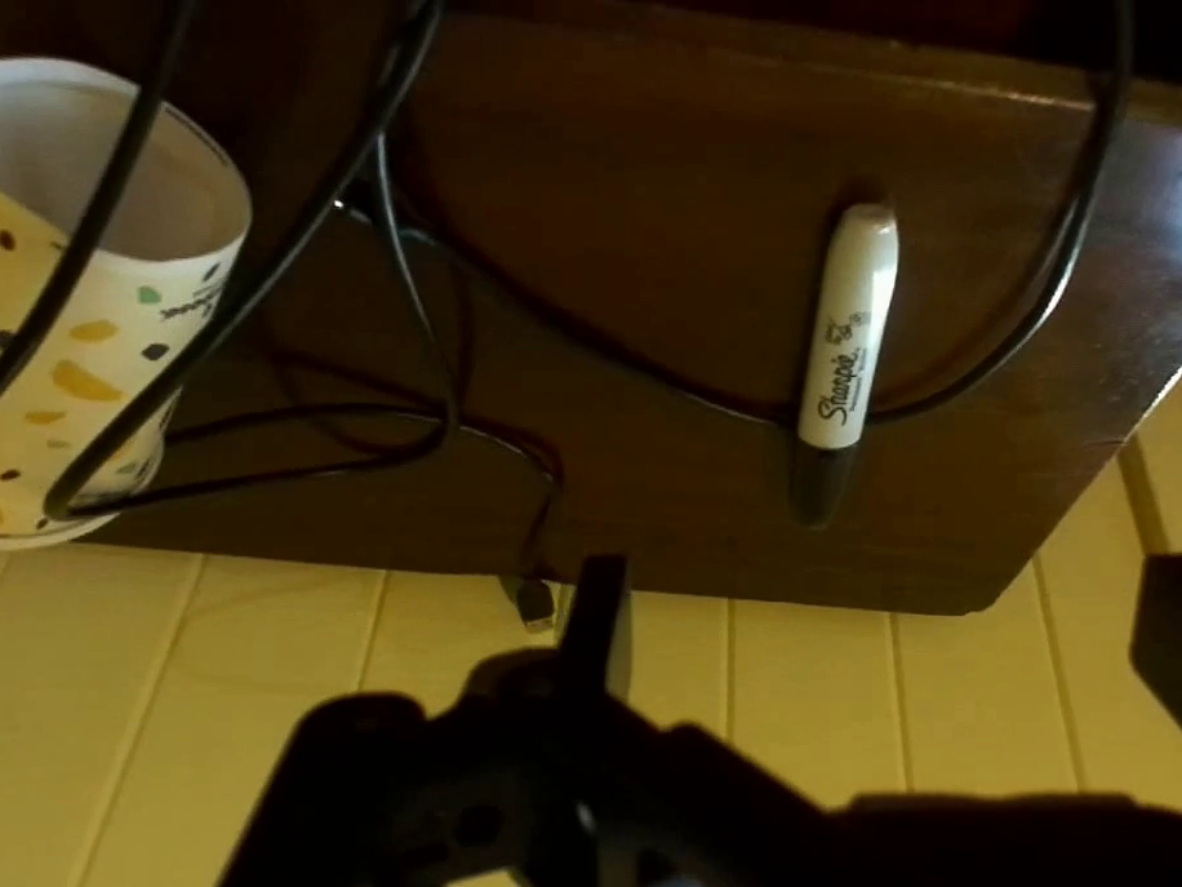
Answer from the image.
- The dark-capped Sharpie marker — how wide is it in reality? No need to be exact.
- around 22 mm
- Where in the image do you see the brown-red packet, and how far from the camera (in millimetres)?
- no brown-red packet in view
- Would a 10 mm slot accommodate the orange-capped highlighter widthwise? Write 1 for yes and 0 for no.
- no orange-capped highlighter in this image
